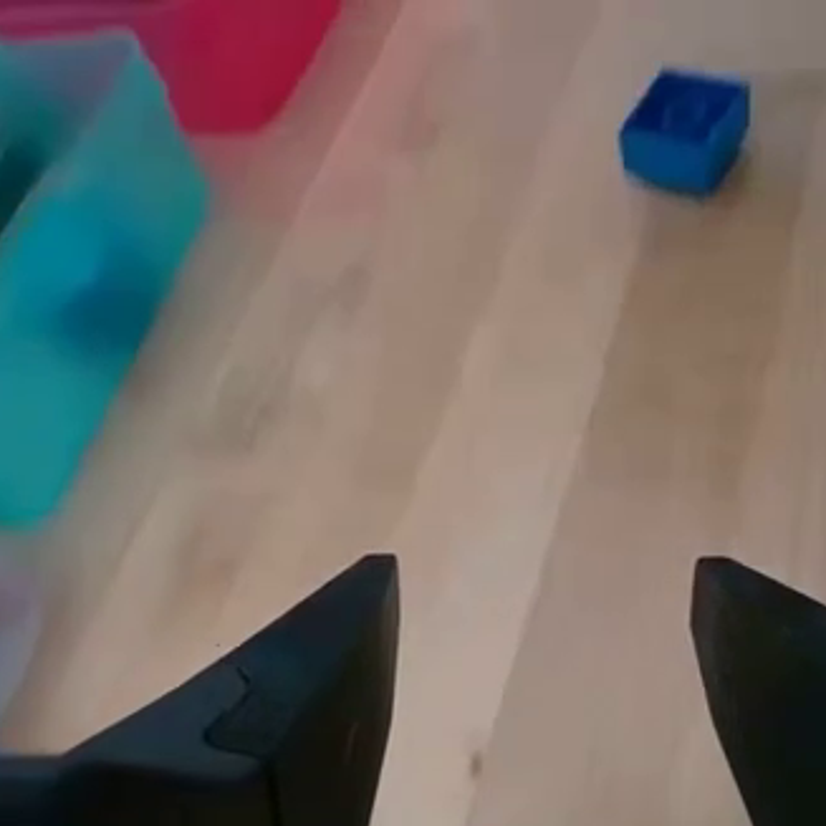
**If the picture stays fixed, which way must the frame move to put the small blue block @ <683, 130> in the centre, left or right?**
right

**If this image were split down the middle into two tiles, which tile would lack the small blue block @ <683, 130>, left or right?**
left

